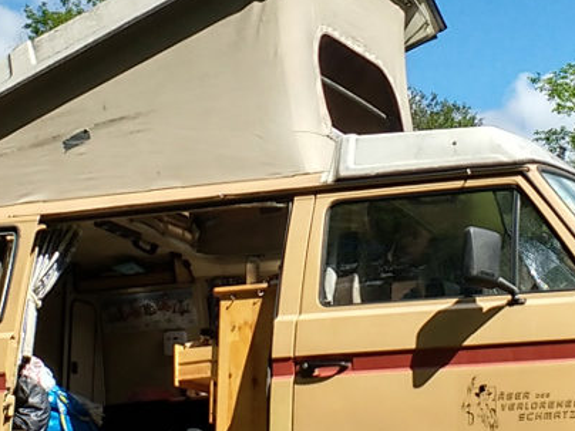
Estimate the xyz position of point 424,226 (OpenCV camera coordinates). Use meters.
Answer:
(0.67, 0.06, 6.31)

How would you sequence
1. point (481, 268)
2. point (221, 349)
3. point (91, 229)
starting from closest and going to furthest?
point (481, 268) < point (221, 349) < point (91, 229)

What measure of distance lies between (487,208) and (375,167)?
611 millimetres

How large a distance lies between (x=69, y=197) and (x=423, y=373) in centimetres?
244

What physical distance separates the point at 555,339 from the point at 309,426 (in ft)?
3.98

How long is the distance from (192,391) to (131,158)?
1400 millimetres

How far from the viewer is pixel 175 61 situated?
720 cm

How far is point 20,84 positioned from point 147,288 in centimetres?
243

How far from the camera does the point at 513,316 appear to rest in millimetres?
5834

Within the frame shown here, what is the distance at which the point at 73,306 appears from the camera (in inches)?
363

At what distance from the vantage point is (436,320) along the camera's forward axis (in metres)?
5.94

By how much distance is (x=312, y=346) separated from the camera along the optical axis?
6159 millimetres

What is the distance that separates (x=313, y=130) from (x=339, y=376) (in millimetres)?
1483

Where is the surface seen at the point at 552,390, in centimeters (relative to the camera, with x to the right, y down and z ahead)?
(116, 77, 570)

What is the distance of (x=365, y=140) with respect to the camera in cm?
666

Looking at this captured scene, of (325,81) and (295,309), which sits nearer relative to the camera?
(295,309)

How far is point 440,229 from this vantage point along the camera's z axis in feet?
20.6

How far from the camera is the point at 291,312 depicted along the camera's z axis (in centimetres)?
630

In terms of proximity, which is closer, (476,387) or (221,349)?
(476,387)

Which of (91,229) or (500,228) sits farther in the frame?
(91,229)

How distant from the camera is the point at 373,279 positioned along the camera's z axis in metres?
6.30

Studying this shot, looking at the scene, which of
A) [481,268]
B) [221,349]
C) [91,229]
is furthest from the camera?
[91,229]

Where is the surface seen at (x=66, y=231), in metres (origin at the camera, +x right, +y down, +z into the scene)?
(-1.24, 0.09, 7.35)
